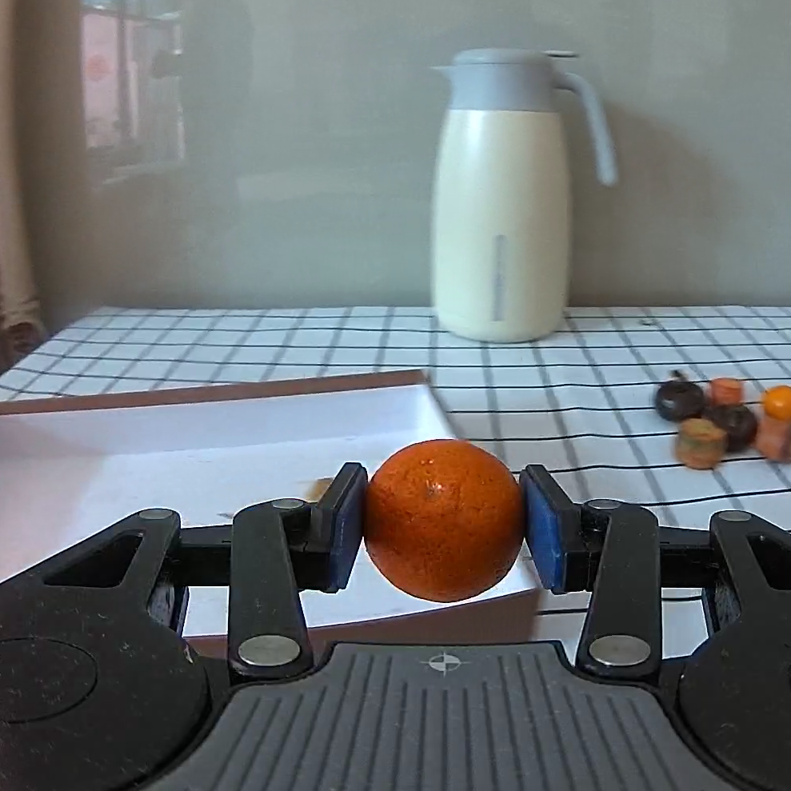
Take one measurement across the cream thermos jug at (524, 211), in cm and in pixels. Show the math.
Real span ≈ 27.2 cm
Opposite edges: (520, 340), (529, 50)
Apparent span = √((529 − 520)² + (340 − 50)²) = 290 px
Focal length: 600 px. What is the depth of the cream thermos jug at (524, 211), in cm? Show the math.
Depth = focal length × real span ÷ apparent span = 600 × 27.2 ÷ 290 = 56.3 cm
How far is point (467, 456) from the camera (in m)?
0.138
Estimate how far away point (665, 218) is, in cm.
66.2
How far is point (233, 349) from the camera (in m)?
0.566
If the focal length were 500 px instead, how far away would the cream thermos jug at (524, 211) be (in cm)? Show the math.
Depth = focal length × real span ÷ apparent span = 500 × 27.2 ÷ 290 = 46.9 cm
